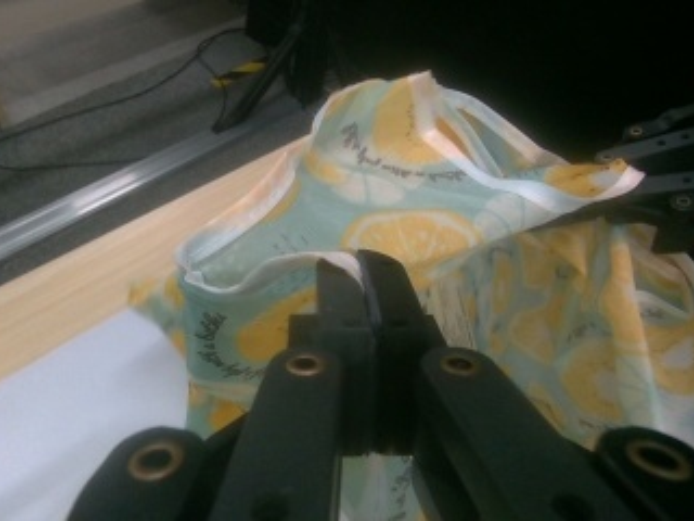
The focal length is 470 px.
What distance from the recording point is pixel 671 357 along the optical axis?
0.238 meters

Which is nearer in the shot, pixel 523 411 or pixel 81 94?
pixel 523 411

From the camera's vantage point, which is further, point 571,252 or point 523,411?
point 571,252

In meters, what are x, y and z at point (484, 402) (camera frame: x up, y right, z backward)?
(-0.019, 0.018, -0.065)

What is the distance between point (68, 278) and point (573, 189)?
0.462 metres

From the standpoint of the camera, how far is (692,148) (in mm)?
219

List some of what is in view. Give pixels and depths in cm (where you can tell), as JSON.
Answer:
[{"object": "wooden strip", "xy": [46, 315], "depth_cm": 43.5}, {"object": "bag", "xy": [458, 250]}]

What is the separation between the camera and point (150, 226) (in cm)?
51.6

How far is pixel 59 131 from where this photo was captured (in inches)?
54.09

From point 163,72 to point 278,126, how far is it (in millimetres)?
460

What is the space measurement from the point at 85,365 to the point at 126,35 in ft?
5.412

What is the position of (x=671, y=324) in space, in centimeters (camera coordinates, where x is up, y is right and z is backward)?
(-3.1, 15.7, -24.0)

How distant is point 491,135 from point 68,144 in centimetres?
148.5

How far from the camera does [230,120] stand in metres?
1.512

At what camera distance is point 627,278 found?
22.2 cm

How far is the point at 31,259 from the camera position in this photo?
1.138 m

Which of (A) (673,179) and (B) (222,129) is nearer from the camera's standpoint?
(A) (673,179)

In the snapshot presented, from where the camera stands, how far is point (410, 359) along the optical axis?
0.081m
